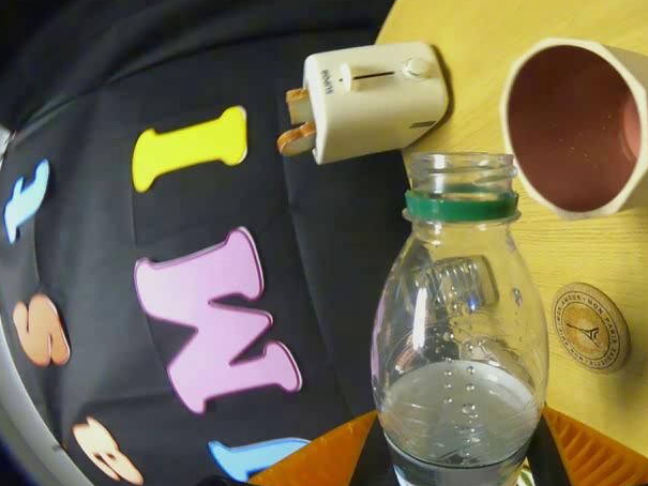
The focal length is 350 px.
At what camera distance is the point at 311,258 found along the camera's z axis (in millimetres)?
672

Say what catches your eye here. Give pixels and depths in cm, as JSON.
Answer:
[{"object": "cup", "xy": [615, 130], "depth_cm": 11.7}]

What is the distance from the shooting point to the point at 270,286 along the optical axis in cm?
67.2

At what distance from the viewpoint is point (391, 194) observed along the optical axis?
677 millimetres

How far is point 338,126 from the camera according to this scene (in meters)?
0.359

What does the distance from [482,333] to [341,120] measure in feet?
1.059

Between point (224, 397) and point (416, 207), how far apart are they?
2.351 ft

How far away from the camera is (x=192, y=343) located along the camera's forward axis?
2.218 ft

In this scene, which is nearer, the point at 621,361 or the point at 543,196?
the point at 543,196

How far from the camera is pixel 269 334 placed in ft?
2.160

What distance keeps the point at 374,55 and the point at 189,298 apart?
596 millimetres

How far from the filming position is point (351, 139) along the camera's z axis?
0.403 metres

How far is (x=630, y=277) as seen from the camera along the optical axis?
17.5 centimetres

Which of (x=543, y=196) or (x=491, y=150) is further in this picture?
(x=491, y=150)

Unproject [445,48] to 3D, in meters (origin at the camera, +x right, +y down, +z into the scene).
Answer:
(0.124, -0.294, 0.374)

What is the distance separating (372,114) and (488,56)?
0.460 feet

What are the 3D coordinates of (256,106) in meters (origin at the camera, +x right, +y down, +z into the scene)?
(-0.186, -0.357, 0.765)

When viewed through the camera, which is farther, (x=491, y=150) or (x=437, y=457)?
(x=491, y=150)
